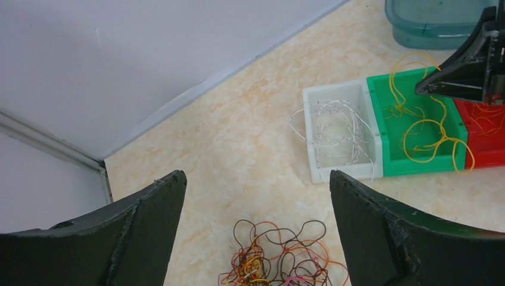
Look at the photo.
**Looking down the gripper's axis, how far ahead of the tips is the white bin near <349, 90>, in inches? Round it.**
13

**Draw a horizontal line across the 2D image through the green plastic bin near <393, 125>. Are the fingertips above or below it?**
below

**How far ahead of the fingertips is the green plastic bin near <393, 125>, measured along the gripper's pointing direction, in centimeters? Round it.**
27

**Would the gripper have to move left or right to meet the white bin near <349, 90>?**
right

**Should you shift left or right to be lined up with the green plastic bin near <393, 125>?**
right

